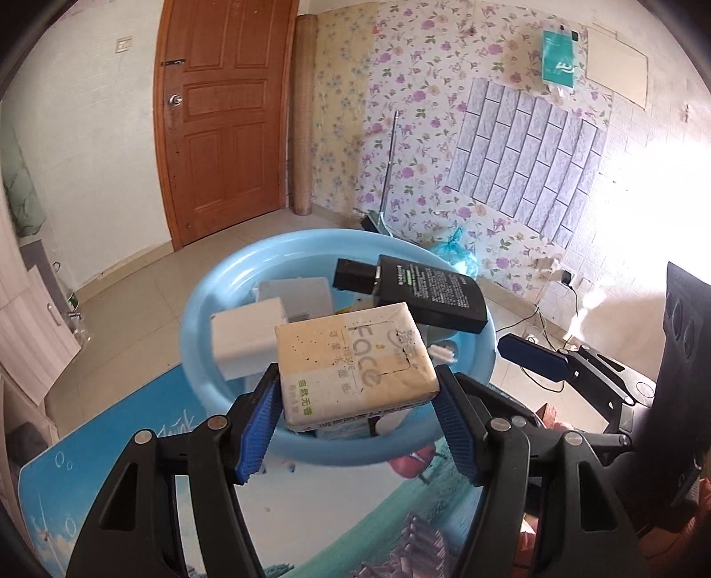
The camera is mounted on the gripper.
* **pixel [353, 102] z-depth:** 1.267 m
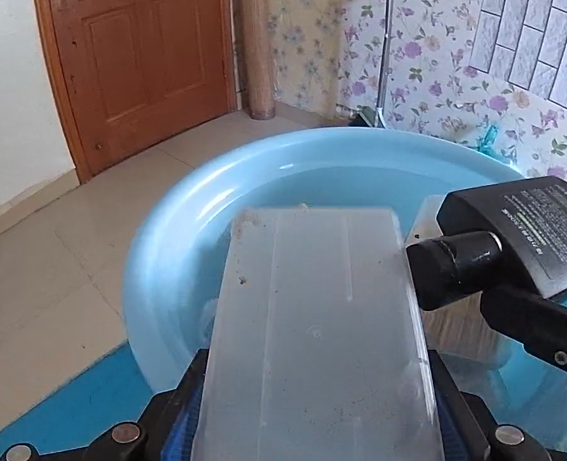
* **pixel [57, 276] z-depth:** 1.087 m
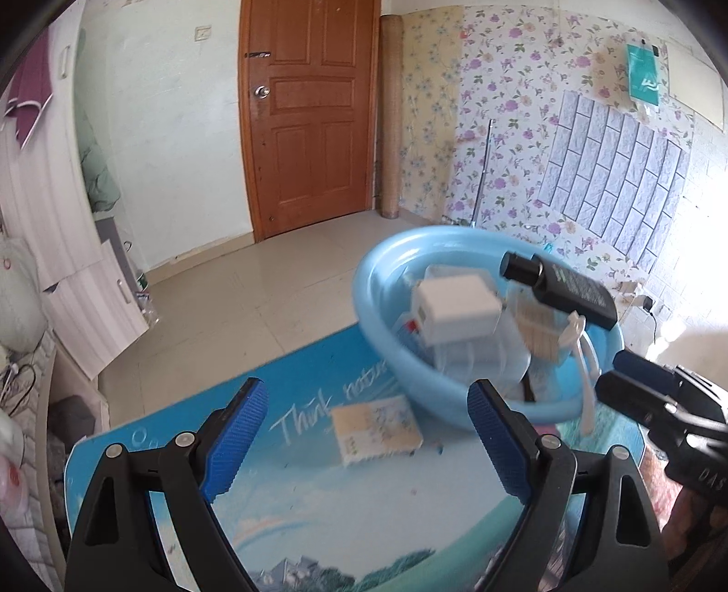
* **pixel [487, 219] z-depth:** 1.391 m
